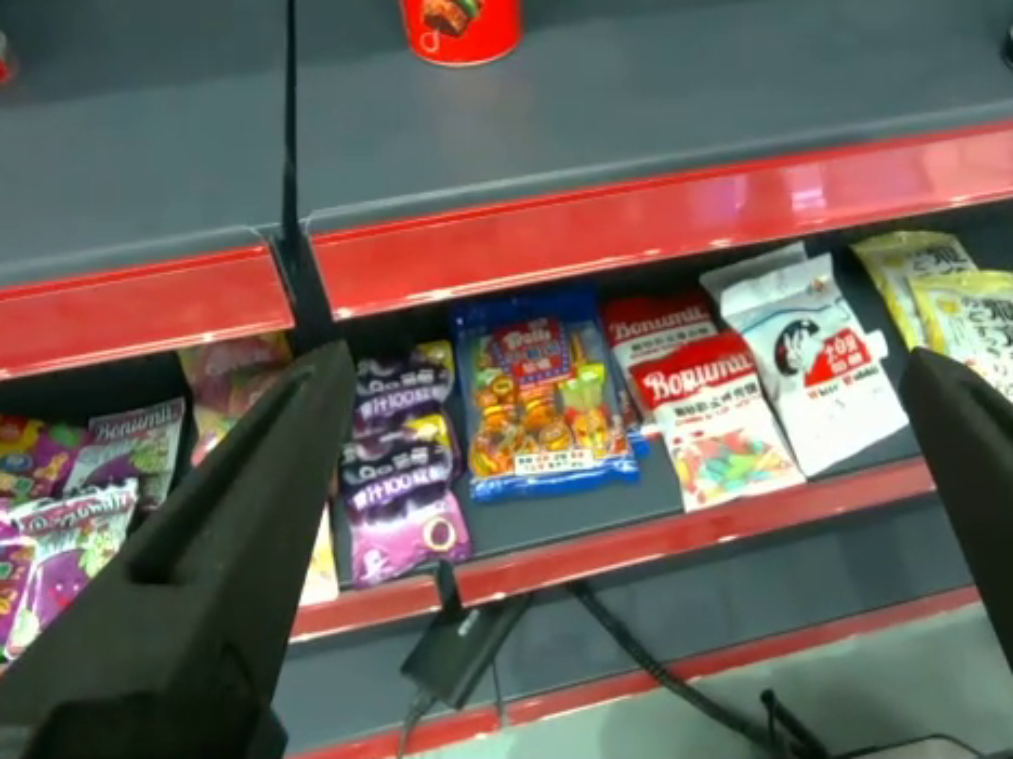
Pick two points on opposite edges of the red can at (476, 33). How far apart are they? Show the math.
Real size ~ 6.3 cm
Edge pixels: (408, 33), (520, 33)
Size in pixels = 520 - 408 = 112 px
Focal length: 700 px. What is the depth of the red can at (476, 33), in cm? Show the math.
Depth = focal length * real size / size in pixels = 700 * 6.3 / 112 = 39.4 cm
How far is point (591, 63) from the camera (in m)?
0.389
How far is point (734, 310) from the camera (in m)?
0.752
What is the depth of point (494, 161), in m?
0.338
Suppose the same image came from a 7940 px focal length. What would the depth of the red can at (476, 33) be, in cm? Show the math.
Depth = focal length * real size / size in pixels = 7940 * 6.3 / 112 = 446.6 cm
